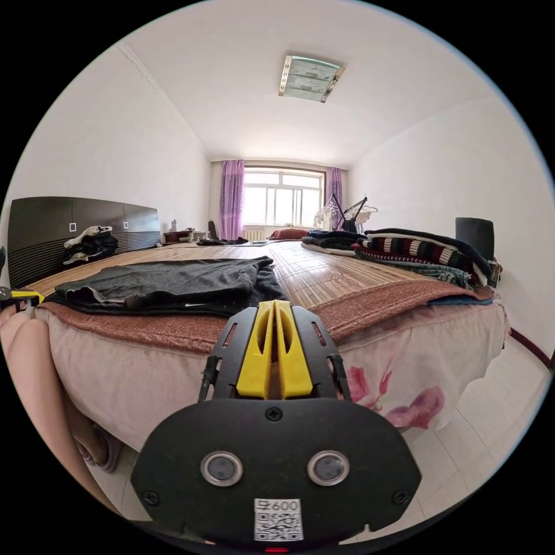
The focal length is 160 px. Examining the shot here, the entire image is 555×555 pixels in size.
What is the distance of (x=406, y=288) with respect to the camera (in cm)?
19.4

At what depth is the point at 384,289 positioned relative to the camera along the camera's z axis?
207 millimetres

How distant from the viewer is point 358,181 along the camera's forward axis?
11.565 feet

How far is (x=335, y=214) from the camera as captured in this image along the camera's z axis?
3306mm

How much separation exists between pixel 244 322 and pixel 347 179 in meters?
5.526

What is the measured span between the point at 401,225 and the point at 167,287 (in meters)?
3.398

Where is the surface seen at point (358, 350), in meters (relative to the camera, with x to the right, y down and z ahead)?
(0.088, 0.069, 0.150)

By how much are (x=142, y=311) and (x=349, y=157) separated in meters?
5.161

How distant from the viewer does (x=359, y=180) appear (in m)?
3.465

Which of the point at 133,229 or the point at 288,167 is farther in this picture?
the point at 288,167

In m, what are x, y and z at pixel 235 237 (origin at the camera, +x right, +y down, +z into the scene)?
(-1.084, -1.298, 4.345)

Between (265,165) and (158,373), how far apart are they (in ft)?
16.963

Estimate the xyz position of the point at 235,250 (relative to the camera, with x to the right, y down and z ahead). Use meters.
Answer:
(-0.246, -0.215, 0.997)

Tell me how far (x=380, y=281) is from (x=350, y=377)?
0.175 meters

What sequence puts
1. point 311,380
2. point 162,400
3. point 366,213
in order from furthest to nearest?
point 366,213
point 162,400
point 311,380

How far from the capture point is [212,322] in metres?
0.195

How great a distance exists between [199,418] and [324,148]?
4767 mm

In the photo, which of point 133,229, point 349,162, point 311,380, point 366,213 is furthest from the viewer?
point 349,162

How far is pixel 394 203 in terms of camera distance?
2.425 meters

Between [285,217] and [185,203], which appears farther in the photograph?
[285,217]

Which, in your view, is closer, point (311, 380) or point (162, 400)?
point (311, 380)

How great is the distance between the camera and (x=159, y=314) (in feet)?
0.640

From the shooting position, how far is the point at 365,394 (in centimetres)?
12.5
